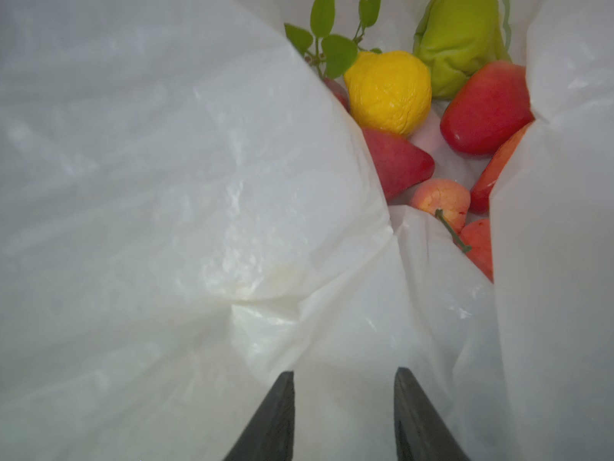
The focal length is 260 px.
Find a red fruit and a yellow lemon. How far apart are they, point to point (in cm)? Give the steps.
Red fruit: at (487, 112), depth ≈ 17.5 cm
Yellow lemon: at (387, 80), depth ≈ 18.7 cm
Difference in the image plane ≈ 7.0 cm
Depth difference = 18.7 - 17.5 = 1.2 cm
Distance = √(difference in the image plane² + depth difference²) = √(7.0² + 1.2²) = 7.1 cm
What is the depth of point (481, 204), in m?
0.182
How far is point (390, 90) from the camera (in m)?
0.187
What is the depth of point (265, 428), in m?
0.066
